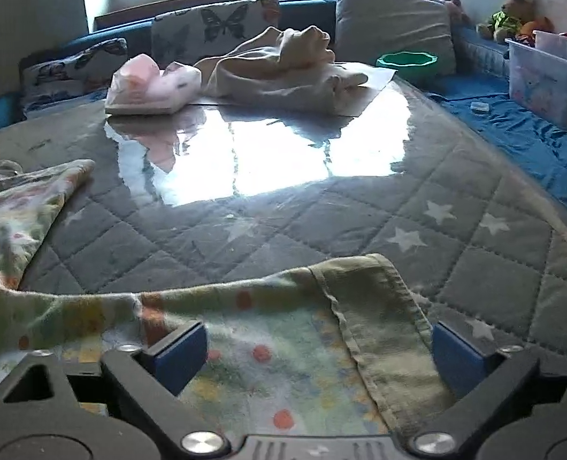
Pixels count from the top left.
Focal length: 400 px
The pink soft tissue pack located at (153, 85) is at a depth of 17.6 inches.
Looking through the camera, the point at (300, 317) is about 7.1 inches away.
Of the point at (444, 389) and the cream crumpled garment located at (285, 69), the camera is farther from the cream crumpled garment located at (285, 69).
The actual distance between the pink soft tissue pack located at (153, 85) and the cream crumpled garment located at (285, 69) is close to 6.6 inches.
